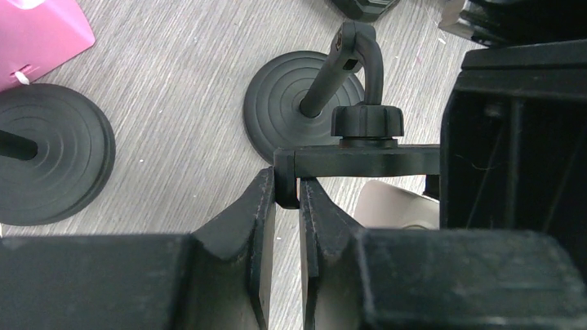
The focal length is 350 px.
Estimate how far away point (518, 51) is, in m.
0.070
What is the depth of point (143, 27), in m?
0.315
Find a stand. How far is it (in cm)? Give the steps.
Location: (33, 141)
Endpoints: (16, 88), (49, 222)
Apparent size = √((49 − 16)² + (222 − 88)²) = 138 px
Physical size ≈ 10.8 cm
Depth = focal length × physical size ÷ apparent size = 350 × 10.8 ÷ 138 = 27.4 cm
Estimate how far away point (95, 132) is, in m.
0.277
